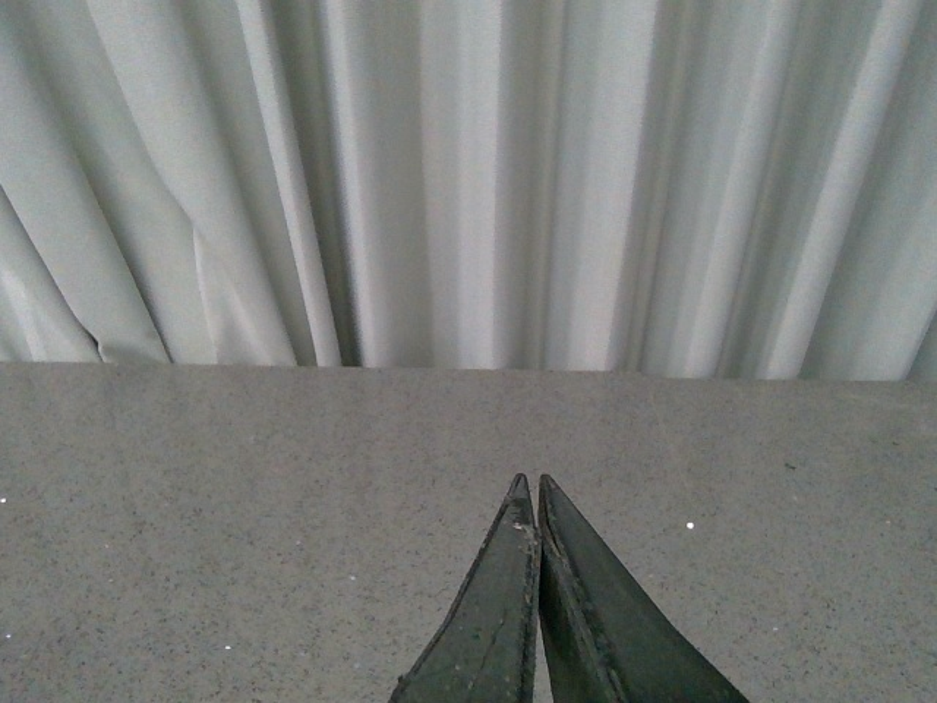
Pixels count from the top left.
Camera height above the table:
357 mm
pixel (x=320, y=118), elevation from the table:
274 mm
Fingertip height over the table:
287 mm
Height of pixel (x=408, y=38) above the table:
347 mm
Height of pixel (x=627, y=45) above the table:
341 mm
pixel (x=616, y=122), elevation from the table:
275 mm
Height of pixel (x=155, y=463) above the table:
0 mm
